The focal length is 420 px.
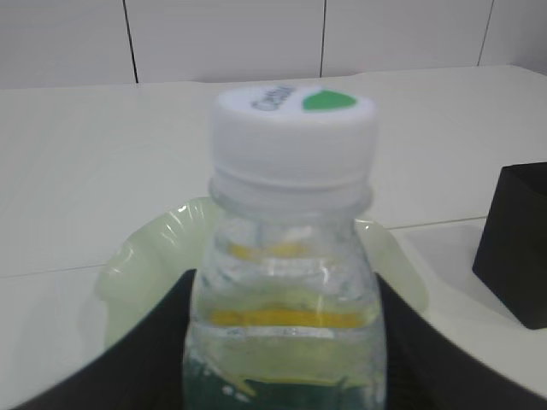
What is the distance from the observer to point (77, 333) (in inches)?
12.32

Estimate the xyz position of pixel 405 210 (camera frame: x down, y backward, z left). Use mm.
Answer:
(22, -465, -145)

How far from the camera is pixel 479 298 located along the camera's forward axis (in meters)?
0.345

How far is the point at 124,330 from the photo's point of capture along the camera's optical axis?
0.255 metres

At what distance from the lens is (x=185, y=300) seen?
98mm

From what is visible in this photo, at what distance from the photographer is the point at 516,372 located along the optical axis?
28.3 cm

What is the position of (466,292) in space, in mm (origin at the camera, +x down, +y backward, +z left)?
(85, -351, -159)

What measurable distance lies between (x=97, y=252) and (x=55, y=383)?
144 mm

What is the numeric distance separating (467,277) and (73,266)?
0.349 meters

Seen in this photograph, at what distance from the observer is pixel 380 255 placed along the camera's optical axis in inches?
12.65

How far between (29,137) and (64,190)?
0.208 metres

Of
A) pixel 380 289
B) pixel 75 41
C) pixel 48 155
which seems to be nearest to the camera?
pixel 380 289

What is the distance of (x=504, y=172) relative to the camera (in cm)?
32.4

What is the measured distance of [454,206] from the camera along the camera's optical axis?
472 mm

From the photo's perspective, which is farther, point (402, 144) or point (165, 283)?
point (402, 144)

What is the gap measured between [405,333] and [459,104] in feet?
2.570

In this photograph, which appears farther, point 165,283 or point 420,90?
point 420,90
